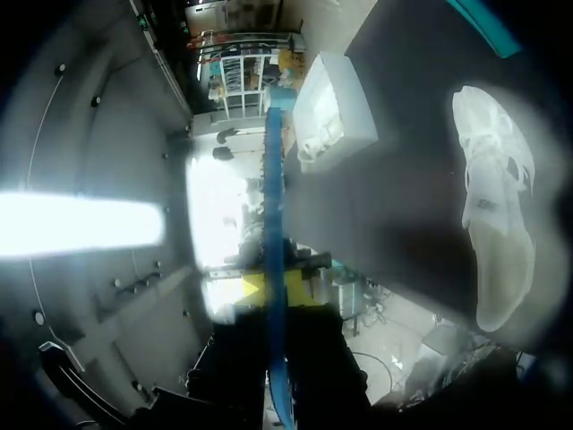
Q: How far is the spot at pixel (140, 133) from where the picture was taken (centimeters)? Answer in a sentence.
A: The camera is separated from the spot at pixel (140, 133) by 264.7 centimeters.
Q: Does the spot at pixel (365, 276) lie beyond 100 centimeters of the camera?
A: No.
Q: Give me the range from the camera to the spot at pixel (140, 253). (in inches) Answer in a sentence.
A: The camera sees the spot at pixel (140, 253) at a depth of 103.3 inches.
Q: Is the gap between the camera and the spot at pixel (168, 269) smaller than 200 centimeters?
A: No.
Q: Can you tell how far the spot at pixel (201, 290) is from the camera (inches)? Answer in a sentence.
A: From the lens, the spot at pixel (201, 290) is about 165.8 inches away.
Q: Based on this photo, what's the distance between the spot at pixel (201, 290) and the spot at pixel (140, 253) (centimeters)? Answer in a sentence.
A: The vector from the spot at pixel (201, 290) to the spot at pixel (140, 253) has a length of 204.7 centimeters.
